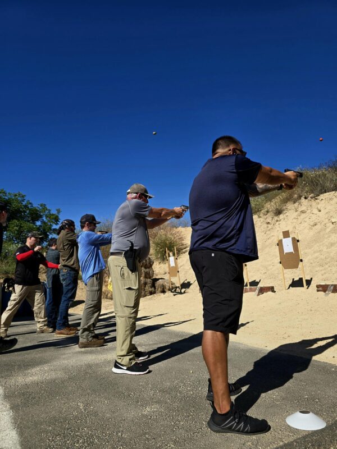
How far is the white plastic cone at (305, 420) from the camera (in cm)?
209.0
